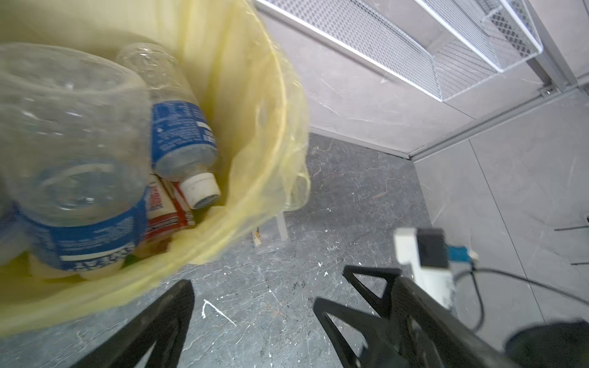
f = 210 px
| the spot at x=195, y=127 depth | 19.1cm. |
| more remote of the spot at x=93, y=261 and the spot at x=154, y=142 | The spot at x=154, y=142. |
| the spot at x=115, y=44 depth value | 23.2cm. |
